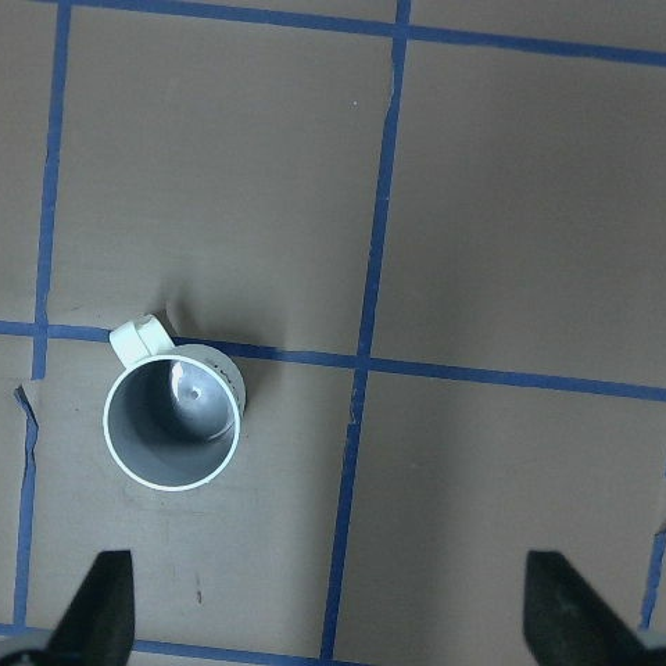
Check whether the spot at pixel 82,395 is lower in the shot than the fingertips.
no
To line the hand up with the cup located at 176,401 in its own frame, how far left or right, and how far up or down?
87 mm to the left; 28 mm down
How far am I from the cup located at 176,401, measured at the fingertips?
331 mm
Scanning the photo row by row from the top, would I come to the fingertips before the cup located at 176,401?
no
